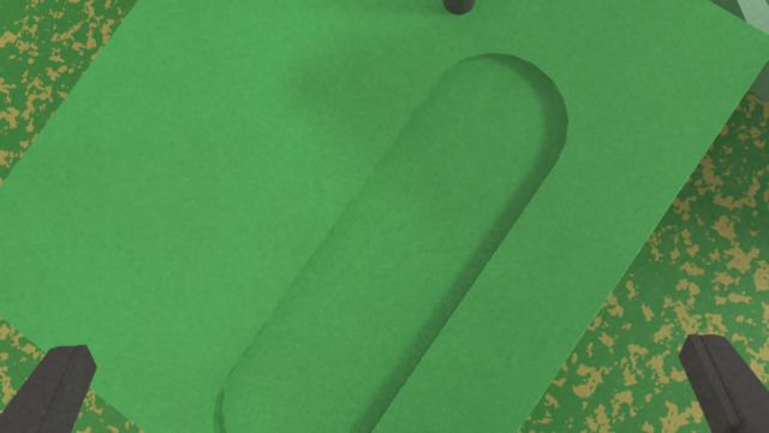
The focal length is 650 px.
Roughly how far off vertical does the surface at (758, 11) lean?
90 degrees
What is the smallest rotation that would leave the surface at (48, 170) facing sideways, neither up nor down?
90 degrees
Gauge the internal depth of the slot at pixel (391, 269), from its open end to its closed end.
4 mm
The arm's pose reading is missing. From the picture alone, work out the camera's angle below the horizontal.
81 degrees
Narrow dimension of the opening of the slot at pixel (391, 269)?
44 mm
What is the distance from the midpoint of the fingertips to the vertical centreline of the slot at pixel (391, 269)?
19 mm
